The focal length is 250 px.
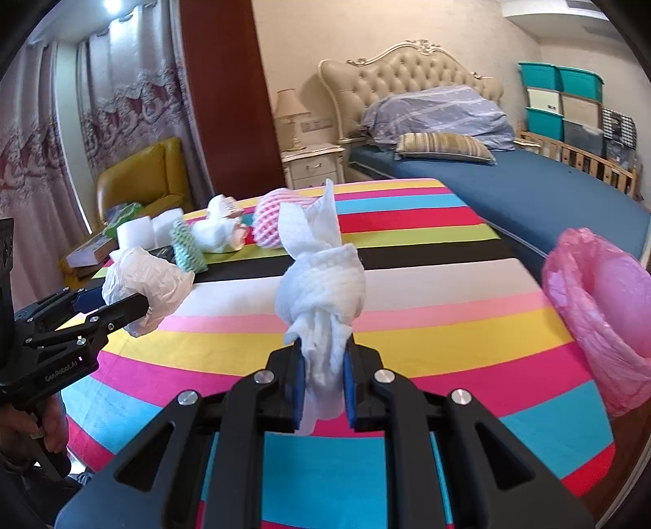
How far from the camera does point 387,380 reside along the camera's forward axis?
7.5 centimetres

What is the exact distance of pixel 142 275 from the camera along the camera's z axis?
5.88 inches

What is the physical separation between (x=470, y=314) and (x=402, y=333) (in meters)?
0.07

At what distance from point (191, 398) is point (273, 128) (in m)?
0.88

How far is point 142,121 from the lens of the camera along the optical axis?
1.33 meters

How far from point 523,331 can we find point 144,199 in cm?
191.8

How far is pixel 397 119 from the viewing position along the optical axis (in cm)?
140.5

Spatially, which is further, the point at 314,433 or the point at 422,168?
the point at 422,168

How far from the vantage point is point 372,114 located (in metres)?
1.46

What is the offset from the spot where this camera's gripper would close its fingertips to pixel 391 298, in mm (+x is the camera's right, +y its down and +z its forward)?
(60, -8, 94)

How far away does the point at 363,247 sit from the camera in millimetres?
302

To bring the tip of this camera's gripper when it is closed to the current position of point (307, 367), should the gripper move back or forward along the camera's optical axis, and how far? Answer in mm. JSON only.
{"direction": "back", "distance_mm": 32}

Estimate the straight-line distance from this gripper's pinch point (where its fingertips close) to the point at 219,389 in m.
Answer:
0.11

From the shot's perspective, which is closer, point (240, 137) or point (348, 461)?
point (348, 461)

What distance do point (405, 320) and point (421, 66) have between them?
238.1cm

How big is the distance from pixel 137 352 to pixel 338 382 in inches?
9.62

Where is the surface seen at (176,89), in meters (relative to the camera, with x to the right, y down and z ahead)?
(-1.092, -1.303, 1.246)

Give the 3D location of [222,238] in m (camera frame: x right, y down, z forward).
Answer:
(-0.146, -0.040, 0.334)

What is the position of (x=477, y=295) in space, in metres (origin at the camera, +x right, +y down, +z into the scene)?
(0.143, 0.027, 0.205)

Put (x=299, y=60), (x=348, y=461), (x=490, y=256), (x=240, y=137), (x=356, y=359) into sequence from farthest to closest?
1. (x=299, y=60)
2. (x=240, y=137)
3. (x=490, y=256)
4. (x=348, y=461)
5. (x=356, y=359)

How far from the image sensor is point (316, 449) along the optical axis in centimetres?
12.4

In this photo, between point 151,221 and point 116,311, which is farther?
point 151,221

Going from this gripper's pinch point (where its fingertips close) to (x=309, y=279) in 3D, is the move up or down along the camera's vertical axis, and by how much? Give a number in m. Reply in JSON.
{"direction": "up", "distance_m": 0.031}

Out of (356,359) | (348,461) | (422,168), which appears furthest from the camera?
(422,168)

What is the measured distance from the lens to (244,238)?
36.8 cm

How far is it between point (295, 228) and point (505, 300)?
0.20m

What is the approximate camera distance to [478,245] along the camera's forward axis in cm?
26.6
